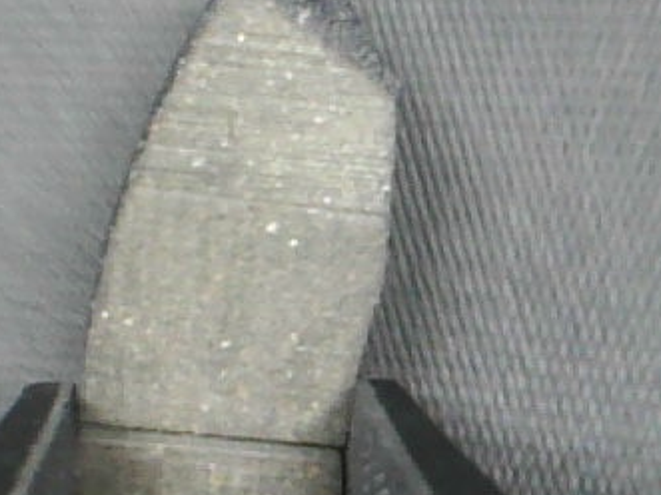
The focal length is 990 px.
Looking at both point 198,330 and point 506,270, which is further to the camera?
point 506,270

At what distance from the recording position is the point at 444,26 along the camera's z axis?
13.9cm

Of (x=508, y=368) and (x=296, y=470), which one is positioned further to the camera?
(x=508, y=368)

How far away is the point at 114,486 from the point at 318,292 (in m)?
0.033

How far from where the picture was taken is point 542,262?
0.457 ft

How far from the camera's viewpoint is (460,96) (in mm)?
139

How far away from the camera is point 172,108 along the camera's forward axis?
0.114m

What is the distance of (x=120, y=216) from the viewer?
0.114 m

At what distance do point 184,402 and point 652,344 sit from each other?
0.209 feet

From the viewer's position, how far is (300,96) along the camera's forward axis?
4.53 inches

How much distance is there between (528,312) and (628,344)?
1.3cm

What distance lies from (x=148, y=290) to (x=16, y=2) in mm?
60

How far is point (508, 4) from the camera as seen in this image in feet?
0.453

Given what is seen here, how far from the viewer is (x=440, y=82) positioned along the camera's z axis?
0.139m

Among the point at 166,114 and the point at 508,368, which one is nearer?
the point at 166,114

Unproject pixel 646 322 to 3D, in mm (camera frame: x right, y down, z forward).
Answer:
(41, 10, 138)

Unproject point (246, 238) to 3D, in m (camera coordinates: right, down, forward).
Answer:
(-0.010, -0.001, 0.115)

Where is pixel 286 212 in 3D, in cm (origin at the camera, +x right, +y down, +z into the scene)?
(-0.5, -0.4, 11.5)

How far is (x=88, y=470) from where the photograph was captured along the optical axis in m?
0.115

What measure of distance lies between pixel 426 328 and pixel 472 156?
0.025 metres
